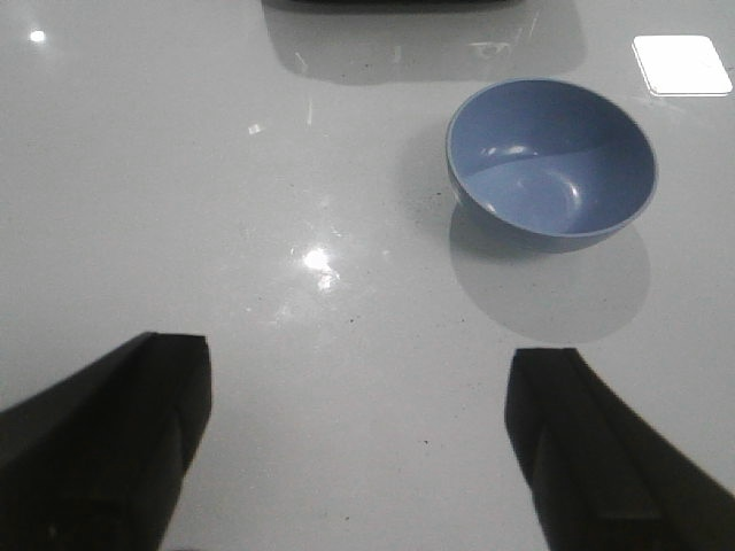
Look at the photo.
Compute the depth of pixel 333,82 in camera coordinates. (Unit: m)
0.479 meters.
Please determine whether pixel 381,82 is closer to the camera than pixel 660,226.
No.
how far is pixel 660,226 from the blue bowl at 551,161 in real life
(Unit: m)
0.089 meters.
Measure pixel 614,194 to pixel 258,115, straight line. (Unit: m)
0.275 meters.
